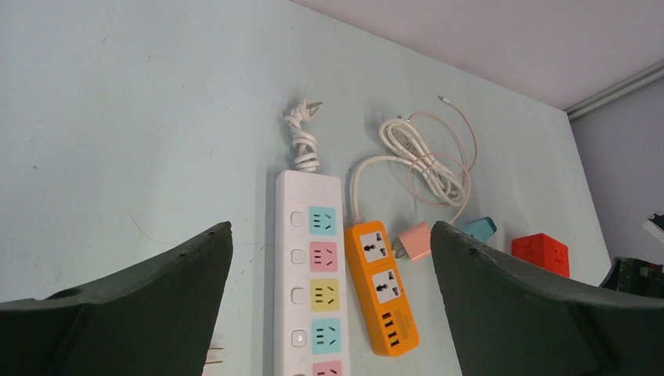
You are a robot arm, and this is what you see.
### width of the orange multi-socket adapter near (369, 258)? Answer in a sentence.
Side to side, the width of the orange multi-socket adapter near (369, 258) is about 6 centimeters.

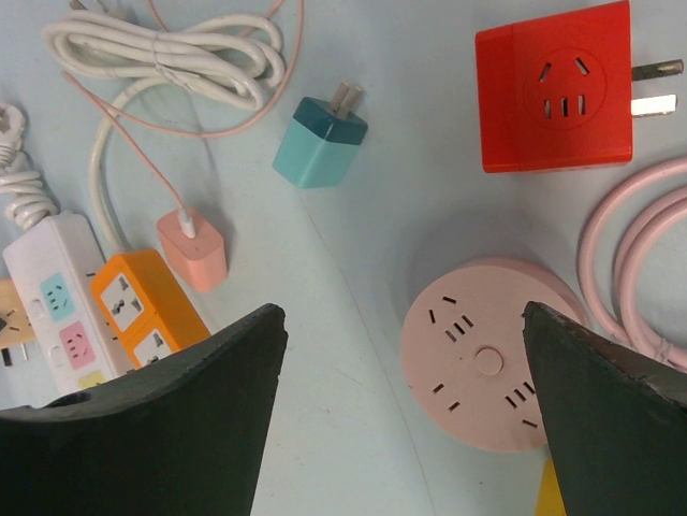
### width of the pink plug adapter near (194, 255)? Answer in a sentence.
Side to side, the width of the pink plug adapter near (194, 255) is about 6 centimeters.

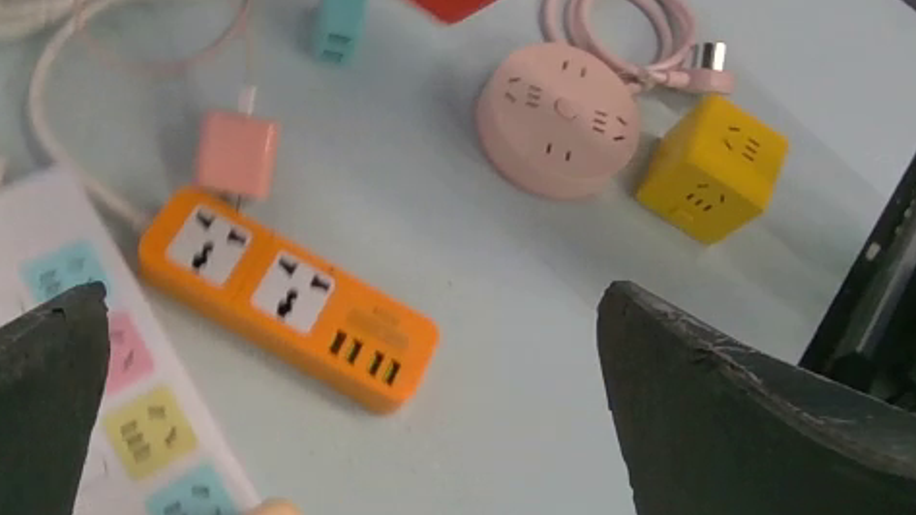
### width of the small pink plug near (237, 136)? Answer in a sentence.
Side to side, the width of the small pink plug near (237, 136) is about 4 centimeters.

